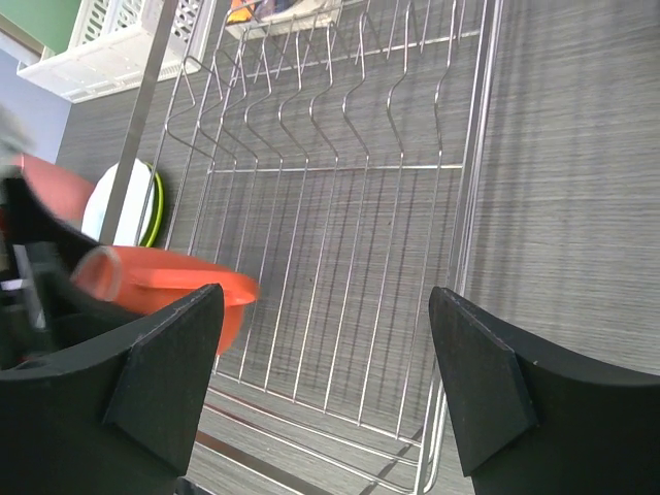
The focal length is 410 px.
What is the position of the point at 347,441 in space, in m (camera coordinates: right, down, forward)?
(0.012, 0.149, 0.307)

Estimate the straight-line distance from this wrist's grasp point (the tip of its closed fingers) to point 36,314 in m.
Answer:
0.150

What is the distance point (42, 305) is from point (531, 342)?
212 mm

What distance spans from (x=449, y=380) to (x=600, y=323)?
177mm

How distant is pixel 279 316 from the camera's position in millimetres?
371

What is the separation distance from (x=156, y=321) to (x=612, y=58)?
12.93 inches

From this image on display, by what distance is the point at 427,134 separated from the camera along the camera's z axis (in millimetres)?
335

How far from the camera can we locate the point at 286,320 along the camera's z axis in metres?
0.367

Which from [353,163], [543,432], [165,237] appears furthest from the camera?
[165,237]

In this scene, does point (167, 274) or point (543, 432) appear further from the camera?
point (167, 274)

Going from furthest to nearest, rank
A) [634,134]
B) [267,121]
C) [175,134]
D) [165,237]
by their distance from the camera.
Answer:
[175,134]
[165,237]
[267,121]
[634,134]

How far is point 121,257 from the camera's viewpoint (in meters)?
0.259

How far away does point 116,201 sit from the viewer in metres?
0.355

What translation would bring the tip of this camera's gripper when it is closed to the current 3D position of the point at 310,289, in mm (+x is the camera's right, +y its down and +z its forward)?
(-16, 20, 212)

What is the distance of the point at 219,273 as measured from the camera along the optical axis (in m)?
0.277

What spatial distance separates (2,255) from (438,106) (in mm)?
313

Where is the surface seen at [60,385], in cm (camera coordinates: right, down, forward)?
(-4.1, 2.1, 6.1)

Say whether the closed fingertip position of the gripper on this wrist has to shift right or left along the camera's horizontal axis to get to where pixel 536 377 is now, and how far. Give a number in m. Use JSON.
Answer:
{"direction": "right", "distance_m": 0.040}

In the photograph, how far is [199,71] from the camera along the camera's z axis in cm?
52.3

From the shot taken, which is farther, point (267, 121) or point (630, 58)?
point (267, 121)

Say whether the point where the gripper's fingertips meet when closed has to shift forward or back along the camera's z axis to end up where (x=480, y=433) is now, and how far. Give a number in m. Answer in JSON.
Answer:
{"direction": "back", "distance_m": 0.051}

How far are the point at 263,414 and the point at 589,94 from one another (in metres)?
0.359

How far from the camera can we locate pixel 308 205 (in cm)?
38.2

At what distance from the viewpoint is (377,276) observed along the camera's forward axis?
0.330 metres

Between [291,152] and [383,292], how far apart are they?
177 millimetres

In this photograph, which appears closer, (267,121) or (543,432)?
(543,432)

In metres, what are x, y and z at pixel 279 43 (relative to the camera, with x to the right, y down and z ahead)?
(-0.058, -0.229, 0.453)
